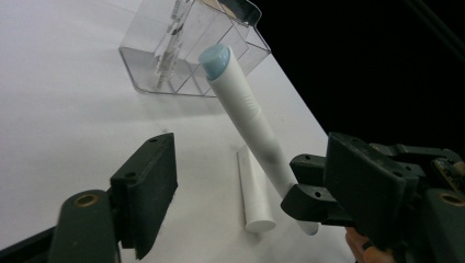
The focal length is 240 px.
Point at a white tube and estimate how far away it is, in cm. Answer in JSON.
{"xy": [228, 82], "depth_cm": 8.2}
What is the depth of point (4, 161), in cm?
12.8
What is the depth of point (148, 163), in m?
0.072
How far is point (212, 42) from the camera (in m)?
0.204
